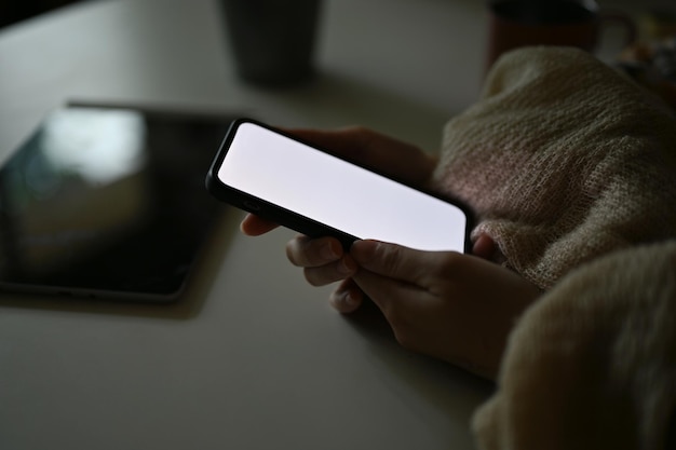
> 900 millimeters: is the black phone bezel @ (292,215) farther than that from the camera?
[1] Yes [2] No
2
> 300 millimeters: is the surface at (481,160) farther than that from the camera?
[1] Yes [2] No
1
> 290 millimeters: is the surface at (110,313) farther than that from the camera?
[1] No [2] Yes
2
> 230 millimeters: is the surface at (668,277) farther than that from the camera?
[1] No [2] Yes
2
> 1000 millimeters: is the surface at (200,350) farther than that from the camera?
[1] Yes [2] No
2
